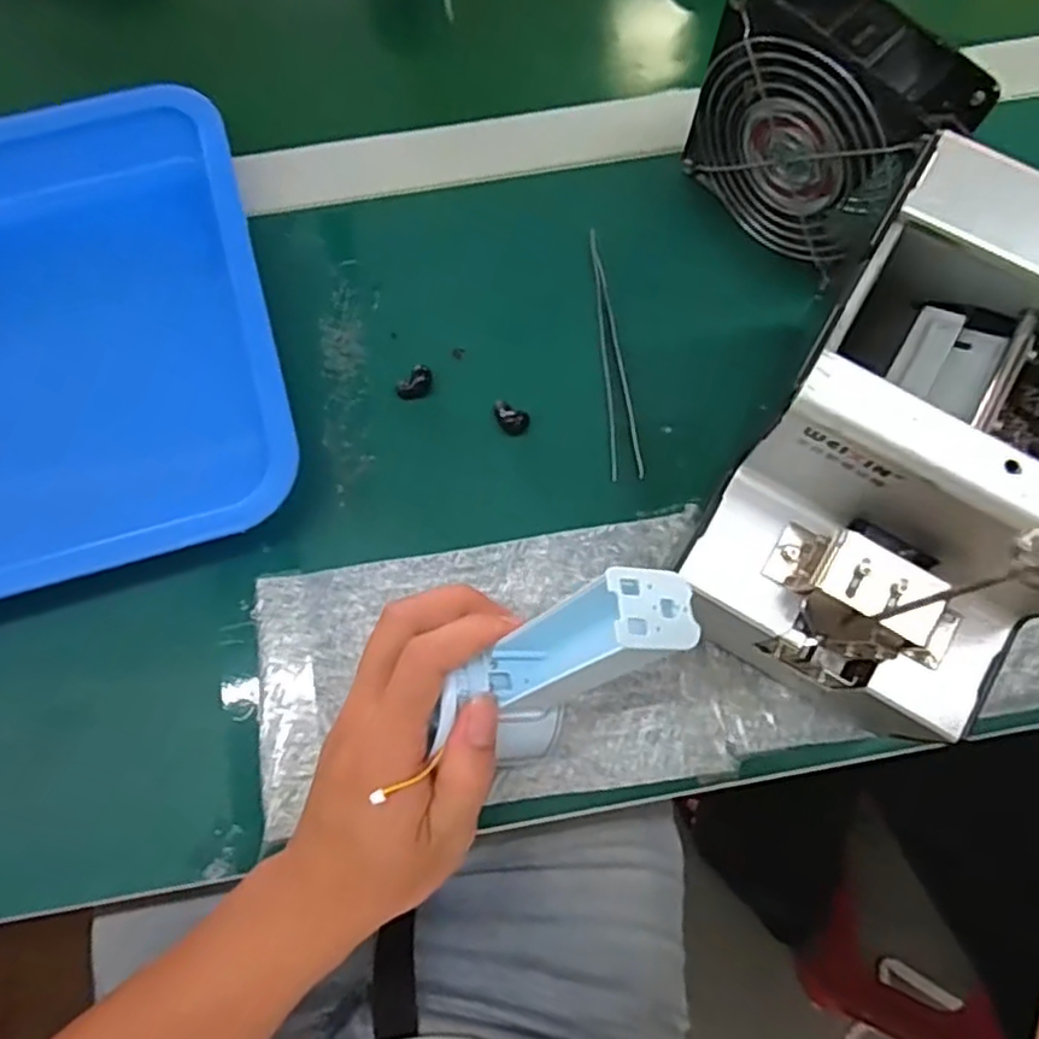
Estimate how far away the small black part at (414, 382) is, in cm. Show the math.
Edge pixels: (395, 387), (432, 387)
Real size ≈ 2.0 cm
Apparent size = 432 - 395 = 37 px
Focal length ≈ 750 px
Distance from the camera = focal length · real size / apparent size = 750 · 2.0 / 37 = 40.5 cm
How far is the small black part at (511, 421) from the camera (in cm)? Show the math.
Edge pixels: (494, 417), (530, 418)
Real size ≈ 1.9 cm
Apparent size = √((530 - 494)² + (418 - 417)²) = 36 px
Distance from the camera = focal length · real size / apparent size = 750 · 1.9 / 36 = 39.6 cm
